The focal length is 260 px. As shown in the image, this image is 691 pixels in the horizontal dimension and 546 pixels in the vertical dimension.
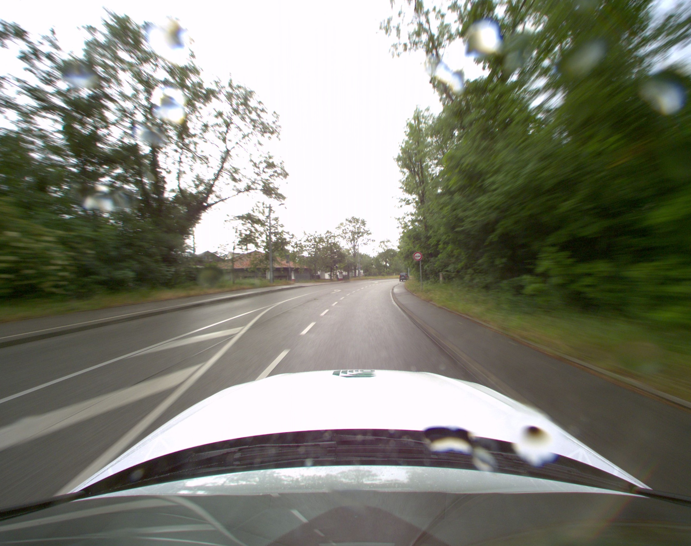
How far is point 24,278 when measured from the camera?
8601mm

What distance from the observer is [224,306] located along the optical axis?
11703mm

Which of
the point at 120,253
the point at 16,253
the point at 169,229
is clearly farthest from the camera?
the point at 169,229

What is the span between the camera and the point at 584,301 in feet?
20.1

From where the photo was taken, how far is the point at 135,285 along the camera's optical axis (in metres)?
15.0

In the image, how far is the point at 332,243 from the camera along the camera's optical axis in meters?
47.6

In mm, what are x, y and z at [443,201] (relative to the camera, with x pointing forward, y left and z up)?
(7309, -2627, 1958)

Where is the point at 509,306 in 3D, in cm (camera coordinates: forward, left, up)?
(706, -435, -96)

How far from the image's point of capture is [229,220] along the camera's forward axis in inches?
868

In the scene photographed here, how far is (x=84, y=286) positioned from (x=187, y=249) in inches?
239

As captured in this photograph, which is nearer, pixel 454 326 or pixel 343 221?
pixel 454 326

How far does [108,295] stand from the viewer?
10.9 metres

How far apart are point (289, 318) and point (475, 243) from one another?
23.9 ft

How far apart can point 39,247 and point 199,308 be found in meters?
5.13

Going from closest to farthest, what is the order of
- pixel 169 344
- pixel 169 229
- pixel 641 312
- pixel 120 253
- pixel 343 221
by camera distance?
pixel 641 312 < pixel 169 344 < pixel 120 253 < pixel 169 229 < pixel 343 221

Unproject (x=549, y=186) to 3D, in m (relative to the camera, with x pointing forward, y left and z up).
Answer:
(5.23, -4.03, 1.70)

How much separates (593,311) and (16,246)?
1652 cm

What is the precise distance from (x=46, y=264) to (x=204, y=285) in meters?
8.79

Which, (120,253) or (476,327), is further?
(120,253)

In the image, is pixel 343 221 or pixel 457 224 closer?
pixel 457 224

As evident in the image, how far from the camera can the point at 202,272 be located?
68.3 ft

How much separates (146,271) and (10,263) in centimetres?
578

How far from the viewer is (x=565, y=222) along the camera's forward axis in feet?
19.2
